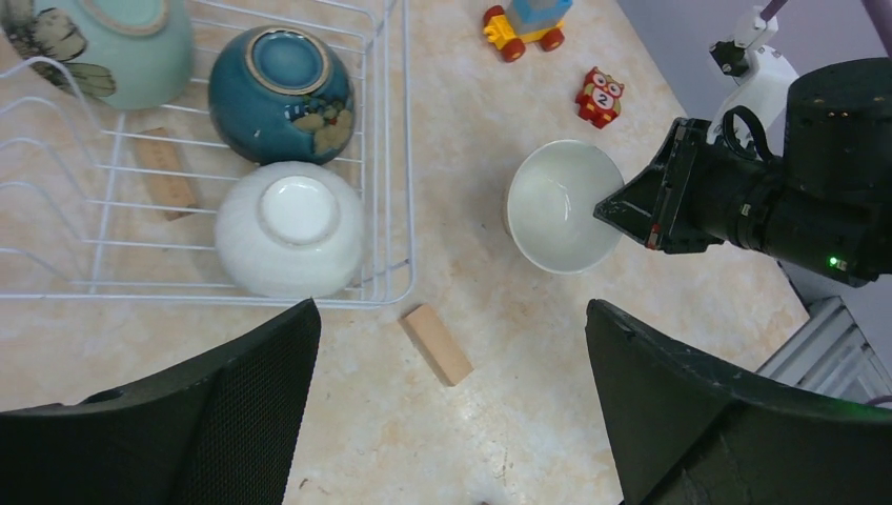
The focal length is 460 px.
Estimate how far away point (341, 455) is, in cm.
36.8
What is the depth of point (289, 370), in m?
0.120
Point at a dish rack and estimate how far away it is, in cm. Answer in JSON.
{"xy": [90, 242], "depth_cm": 33.0}
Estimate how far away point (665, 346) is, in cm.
10.2
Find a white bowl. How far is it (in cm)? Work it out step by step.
Location: (289, 215)
Edges: (215, 230), (362, 230)
Apparent span = 362 − 215 = 147 px
True span ≈ 10.4 cm
Distance = focal length × true span ÷ apparent span = 460 × 10.4 ÷ 147 = 32.5 cm
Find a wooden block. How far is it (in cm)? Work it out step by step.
Location: (425, 328)
Edges: (413, 312), (461, 379)
Apparent span = √((461 − 413)² + (379 − 312)²) = 82 px
True span ≈ 7.3 cm
Distance = focal length × true span ÷ apparent span = 460 × 7.3 ÷ 82 = 41.0 cm
